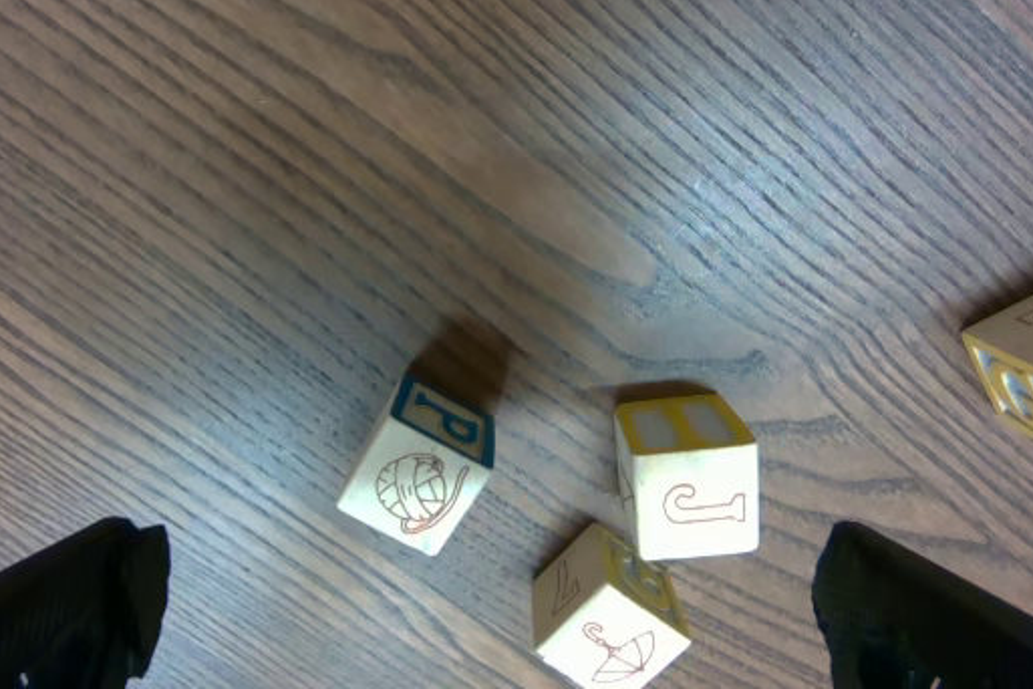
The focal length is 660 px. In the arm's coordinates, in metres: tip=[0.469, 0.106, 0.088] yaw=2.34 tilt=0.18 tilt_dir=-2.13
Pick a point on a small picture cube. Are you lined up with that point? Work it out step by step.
Small picture cube: pixel (425, 466)
Going straight down, the gripper lands at: (476, 355)
Error right in the image: about -0.012 m
Error up in the image: about -0.019 m
Image right, in the arm's axes = (cos(yaw), sin(yaw)) = (cos(2.34), sin(2.34)) = (-0.696, 0.718)
Image up, in the arm's axes = (-sin(yaw), cos(yaw)) = (-0.718, -0.696)
Move = error right * image right + error up * image up = -0.012 * (-0.696, 0.718) + (-0.019) * (-0.718, -0.696) = (0.022, 0.005) m
Target = tip + move = (0.469, 0.106) + (0.022, 0.005) = (0.491, 0.111) m
Length of the move = sqrt(0.022^2 + 0.005^2) = 0.023 m
Lined up (within 0.02 m)? 0.023 >= 0.02, so no
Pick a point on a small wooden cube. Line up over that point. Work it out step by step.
Small wooden cube: pixel (613, 635)
Going straight down, the gripper lands at: (476, 355)
Error right in the image: about 0.039 m
Error up in the image: about -0.068 m
Image right, in the arm's axes = (cos(yaw), sin(yaw)) = (cos(2.34), sin(2.34)) = (-0.696, 0.718)
Image up, in the arm's axes = (-sin(yaw), cos(yaw)) = (-0.718, -0.696)
Move = error right * image right + error up * image up = 0.039 * (-0.696, 0.718) + (-0.068) * (-0.718, -0.696) = (0.022, 0.075) m
Target = tip + move = (0.469, 0.106) + (0.022, 0.075) = (0.491, 0.181) m
Length of the move = sqrt(0.022^2 + 0.075^2) = 0.078 m
Lined up before the move (within 0.02 m)? 0.078 >= 0.02, so no
